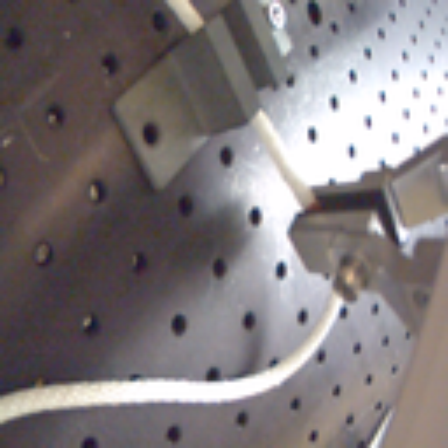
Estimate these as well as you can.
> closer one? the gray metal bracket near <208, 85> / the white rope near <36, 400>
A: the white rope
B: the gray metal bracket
A
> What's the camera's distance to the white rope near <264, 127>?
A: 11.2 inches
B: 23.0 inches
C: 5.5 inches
C
